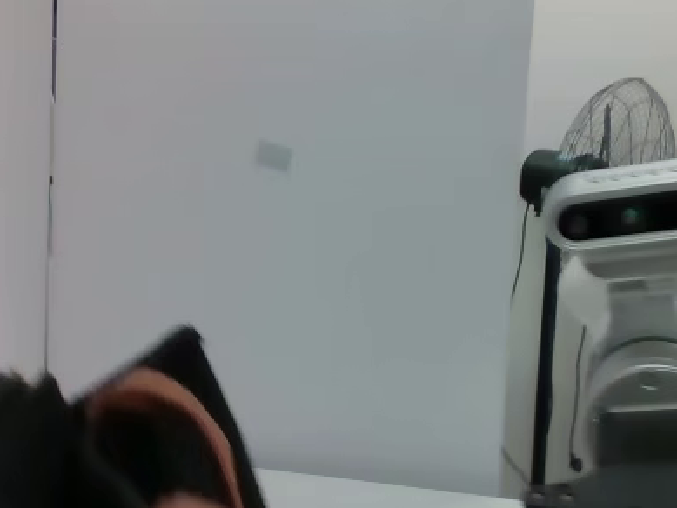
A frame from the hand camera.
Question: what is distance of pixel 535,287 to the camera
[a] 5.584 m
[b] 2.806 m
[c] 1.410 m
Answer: b

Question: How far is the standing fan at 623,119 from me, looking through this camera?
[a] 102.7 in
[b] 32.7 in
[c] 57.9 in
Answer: a

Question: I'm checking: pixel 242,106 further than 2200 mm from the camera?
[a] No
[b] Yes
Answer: a

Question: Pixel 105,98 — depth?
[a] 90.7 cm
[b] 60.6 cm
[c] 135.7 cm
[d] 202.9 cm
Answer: a

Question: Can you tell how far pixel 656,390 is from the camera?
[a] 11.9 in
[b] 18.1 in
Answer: b

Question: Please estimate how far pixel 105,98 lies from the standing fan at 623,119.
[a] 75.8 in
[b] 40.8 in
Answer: a

